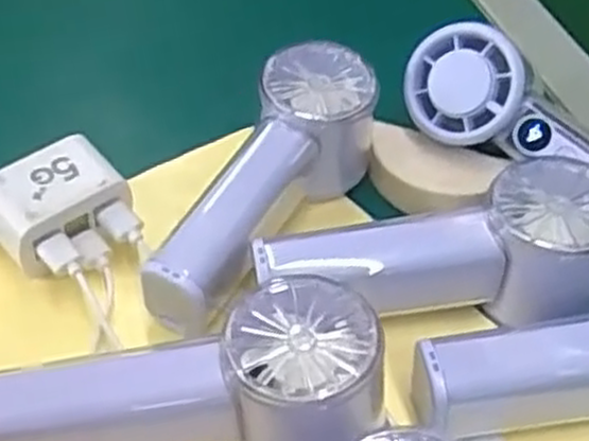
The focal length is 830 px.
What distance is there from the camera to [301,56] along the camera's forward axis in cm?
39.8

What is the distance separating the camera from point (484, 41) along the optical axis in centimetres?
39.2

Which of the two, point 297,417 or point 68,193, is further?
point 68,193

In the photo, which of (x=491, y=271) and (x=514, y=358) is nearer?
(x=514, y=358)

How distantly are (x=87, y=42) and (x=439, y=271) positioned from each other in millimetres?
1061

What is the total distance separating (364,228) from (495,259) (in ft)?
0.18

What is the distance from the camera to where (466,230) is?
13.57 inches

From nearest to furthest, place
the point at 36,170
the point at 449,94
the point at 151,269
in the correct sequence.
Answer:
the point at 151,269 < the point at 36,170 < the point at 449,94

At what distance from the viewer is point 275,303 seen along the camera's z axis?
0.30m

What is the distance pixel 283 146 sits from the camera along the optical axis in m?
0.38

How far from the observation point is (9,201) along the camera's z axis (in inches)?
14.01

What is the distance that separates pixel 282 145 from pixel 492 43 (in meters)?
0.11

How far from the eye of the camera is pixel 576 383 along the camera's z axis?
31.0cm

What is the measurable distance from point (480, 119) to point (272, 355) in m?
0.17

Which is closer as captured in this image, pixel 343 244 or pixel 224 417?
pixel 224 417

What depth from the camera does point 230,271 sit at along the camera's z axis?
1.133 ft

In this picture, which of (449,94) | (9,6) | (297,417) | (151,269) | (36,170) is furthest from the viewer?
(9,6)

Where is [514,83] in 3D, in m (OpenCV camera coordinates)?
(0.101, -0.063, 0.387)

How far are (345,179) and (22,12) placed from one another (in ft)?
3.20

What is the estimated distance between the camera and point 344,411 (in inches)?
11.66

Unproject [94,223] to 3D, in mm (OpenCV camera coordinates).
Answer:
(-90, 1, 372)

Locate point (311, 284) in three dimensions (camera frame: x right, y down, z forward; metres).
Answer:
(0.006, 0.023, 0.303)

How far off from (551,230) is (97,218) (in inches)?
7.65
